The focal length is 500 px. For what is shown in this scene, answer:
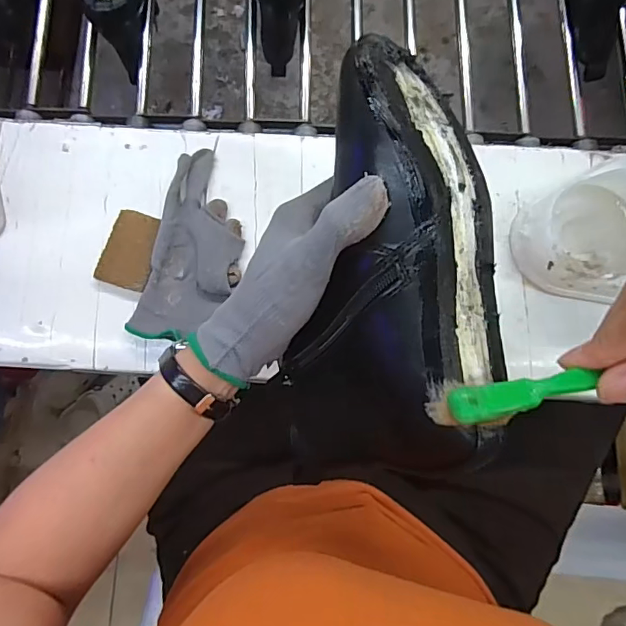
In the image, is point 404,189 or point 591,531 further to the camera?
point 591,531

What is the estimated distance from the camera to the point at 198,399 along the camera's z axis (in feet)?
0.923

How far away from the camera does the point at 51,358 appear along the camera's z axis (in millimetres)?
428

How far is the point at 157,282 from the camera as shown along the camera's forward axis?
43.0cm

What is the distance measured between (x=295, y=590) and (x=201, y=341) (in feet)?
0.421

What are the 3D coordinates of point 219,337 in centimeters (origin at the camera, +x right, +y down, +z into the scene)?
(-5.3, 1.3, 27.5)

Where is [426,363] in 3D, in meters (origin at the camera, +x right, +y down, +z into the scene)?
(0.050, 0.021, 0.228)

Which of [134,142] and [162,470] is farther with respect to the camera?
[134,142]

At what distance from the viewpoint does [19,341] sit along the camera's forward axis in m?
0.426

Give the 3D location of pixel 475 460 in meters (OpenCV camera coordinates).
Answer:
(0.071, 0.064, 0.232)

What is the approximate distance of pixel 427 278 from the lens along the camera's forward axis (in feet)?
0.782

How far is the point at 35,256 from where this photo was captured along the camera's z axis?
43.6 cm

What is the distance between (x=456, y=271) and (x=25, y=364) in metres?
0.378

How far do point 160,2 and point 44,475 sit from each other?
27.10 inches

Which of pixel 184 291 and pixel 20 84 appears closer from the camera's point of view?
pixel 184 291

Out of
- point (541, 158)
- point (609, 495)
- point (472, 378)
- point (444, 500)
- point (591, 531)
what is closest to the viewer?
point (472, 378)

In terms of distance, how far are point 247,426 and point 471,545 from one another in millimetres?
251

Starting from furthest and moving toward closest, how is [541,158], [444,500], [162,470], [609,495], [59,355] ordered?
[609,495] → [444,500] → [541,158] → [59,355] → [162,470]

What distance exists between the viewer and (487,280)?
0.883 ft

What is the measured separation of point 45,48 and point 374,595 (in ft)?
1.955

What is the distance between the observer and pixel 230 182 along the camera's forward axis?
0.458 metres

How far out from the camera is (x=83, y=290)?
433 mm

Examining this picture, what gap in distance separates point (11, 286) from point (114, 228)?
10.6cm
